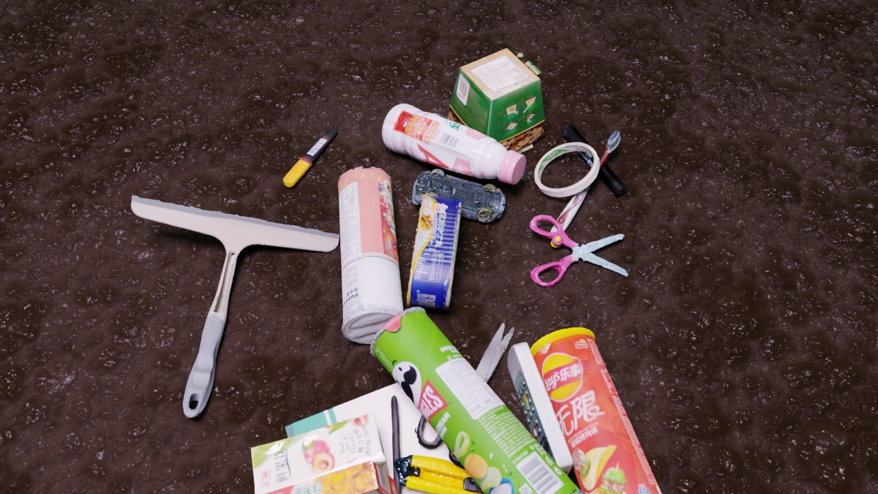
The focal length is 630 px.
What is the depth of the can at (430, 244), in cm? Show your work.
Opposite edges: (442, 197), (427, 307)
Physical size parallel to the image plane ≈ 13.1 cm
Size in the image = √((442 - 427)² + (307 - 197)²) = 111 px
Depth = focal length × physical size / size in the image = 630 × 13.1 / 111 = 74.4 cm
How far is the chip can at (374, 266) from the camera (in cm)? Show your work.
Opposite edges: (365, 168), (371, 343)
Physical size parallel to the image plane ≈ 20.8 cm
Size in the image = √((371 - 365)² + (343 - 168)²) = 175 px
Depth = focal length × physical size / size in the image = 630 × 20.8 / 175 = 74.9 cm
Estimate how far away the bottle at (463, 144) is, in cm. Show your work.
Opposite edges: (383, 122), (524, 172)
Physical size parallel to the image plane ≈ 19.7 cm
Size in the image = √((524 - 383)² + (172 - 122)²) = 150 px
Depth = focal length × physical size / size in the image = 630 × 19.7 / 150 = 82.7 cm
